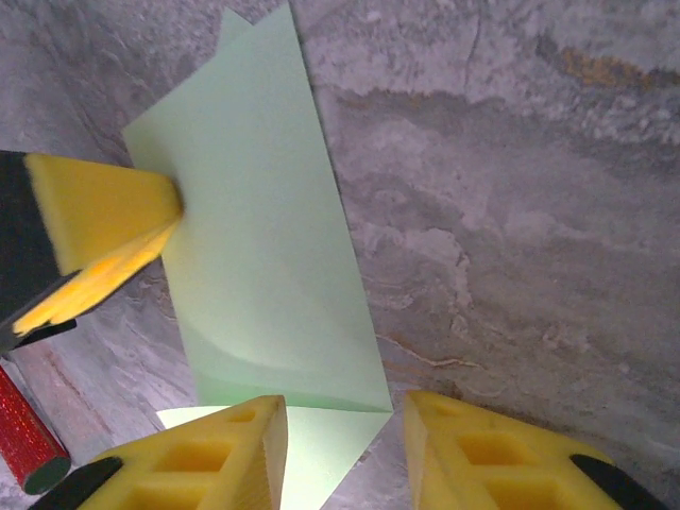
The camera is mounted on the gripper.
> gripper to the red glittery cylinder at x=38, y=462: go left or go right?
Easy: left.
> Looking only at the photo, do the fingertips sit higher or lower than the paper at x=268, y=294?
In the photo, the fingertips appear lower than the paper at x=268, y=294.
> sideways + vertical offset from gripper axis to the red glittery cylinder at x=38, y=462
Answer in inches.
Move the gripper 10.7 inches to the left and 9.9 inches down.
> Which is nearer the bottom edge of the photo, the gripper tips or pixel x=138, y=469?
Pixel x=138, y=469 is closer to the bottom edge than the gripper tips.
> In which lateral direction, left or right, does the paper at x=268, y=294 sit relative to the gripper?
It's left for the paper at x=268, y=294.
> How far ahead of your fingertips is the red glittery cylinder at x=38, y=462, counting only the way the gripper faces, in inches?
About 7.3 inches along the axis.
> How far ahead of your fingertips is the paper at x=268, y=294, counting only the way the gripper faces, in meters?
0.040 meters.
